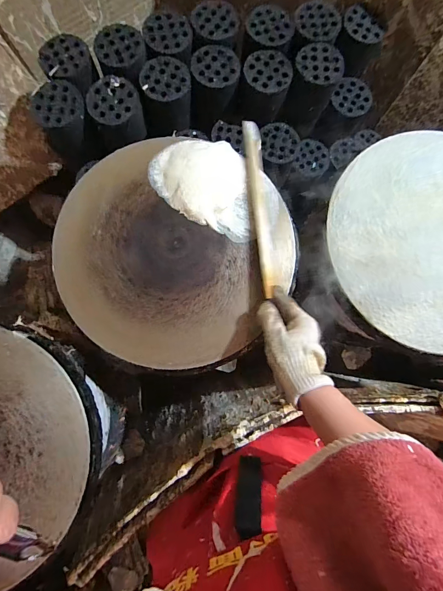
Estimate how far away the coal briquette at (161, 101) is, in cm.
69.3
